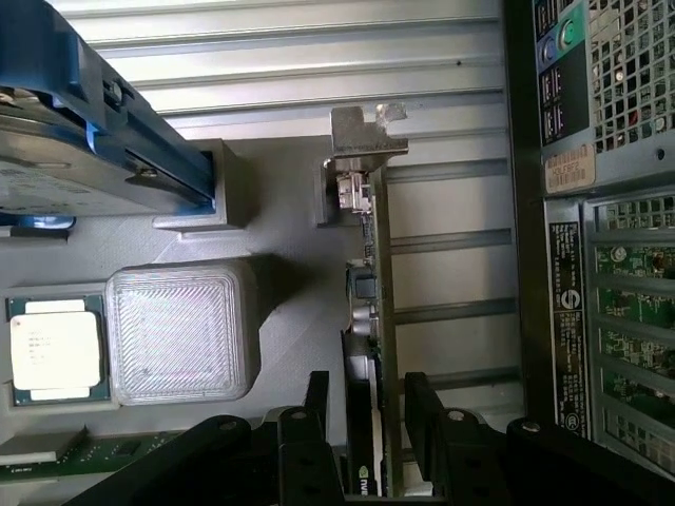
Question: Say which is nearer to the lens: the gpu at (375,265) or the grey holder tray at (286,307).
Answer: The gpu is in front.

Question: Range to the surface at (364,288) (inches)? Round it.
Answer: 6 in, roughly.

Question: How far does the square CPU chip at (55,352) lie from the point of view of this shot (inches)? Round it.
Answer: 8 in, roughly.

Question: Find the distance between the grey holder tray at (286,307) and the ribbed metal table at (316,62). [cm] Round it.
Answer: Around 13 cm.

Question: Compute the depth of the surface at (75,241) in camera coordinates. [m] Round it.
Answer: The camera is 0.22 m from the surface at (75,241).

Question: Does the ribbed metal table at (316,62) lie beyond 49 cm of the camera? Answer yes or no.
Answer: no

